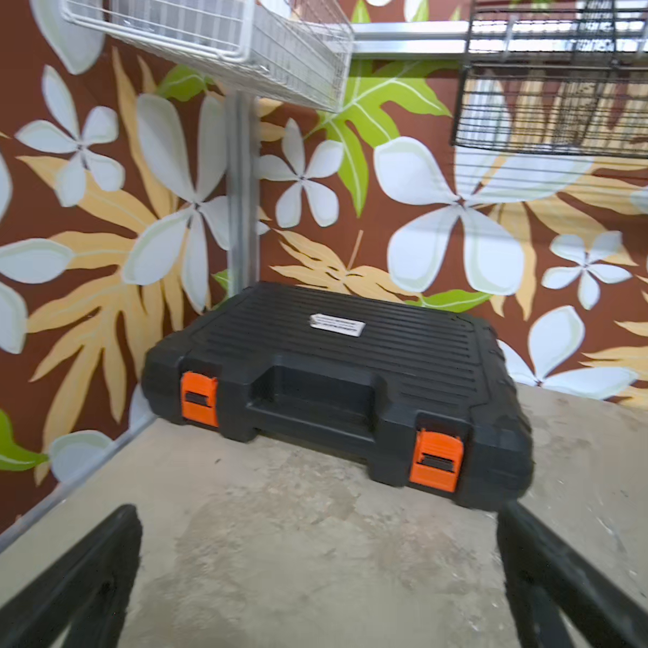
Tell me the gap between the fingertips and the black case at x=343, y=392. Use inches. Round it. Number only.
10
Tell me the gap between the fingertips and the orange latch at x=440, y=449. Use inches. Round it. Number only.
9
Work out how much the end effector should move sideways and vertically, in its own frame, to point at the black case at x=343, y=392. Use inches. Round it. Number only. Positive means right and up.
[1, -5]
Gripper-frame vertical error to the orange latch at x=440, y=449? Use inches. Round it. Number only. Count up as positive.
-5
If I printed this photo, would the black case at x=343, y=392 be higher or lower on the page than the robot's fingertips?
higher
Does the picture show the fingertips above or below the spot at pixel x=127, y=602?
above
